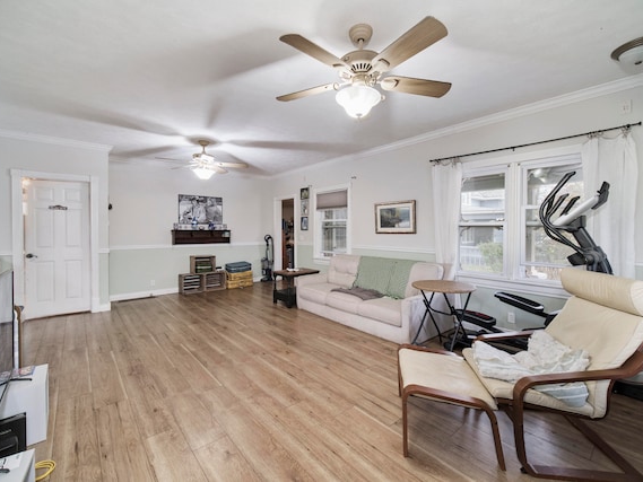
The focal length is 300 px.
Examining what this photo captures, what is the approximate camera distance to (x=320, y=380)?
2.56 m

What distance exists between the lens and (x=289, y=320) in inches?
168

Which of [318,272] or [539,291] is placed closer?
[539,291]

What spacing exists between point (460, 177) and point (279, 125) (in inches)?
94.2

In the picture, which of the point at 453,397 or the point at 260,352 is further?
the point at 260,352

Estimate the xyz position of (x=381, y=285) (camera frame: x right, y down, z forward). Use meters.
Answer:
(0.86, 0.63, 4.19)

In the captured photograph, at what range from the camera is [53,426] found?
6.60 feet

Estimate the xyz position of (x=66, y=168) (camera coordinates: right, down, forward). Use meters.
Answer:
(-3.75, -1.06, 4.41)

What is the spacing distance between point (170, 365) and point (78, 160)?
3.62 metres

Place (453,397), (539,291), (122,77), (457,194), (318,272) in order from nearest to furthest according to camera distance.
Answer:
(453,397)
(122,77)
(539,291)
(457,194)
(318,272)

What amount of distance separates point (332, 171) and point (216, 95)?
3.05m

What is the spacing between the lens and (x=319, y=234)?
6.20 metres

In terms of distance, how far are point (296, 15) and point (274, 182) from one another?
5.63 m

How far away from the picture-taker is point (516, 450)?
5.17 feet

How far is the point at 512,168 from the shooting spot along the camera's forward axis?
11.0 feet

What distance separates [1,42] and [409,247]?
4.49 m

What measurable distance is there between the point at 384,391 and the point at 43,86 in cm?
406

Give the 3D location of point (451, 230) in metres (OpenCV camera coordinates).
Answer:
(1.67, -0.13, 3.76)

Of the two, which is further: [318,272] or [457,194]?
[318,272]

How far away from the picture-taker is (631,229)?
258 centimetres

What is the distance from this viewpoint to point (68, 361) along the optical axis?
298 centimetres

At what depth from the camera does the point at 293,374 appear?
106 inches

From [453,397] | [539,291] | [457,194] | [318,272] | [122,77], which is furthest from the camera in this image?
[318,272]
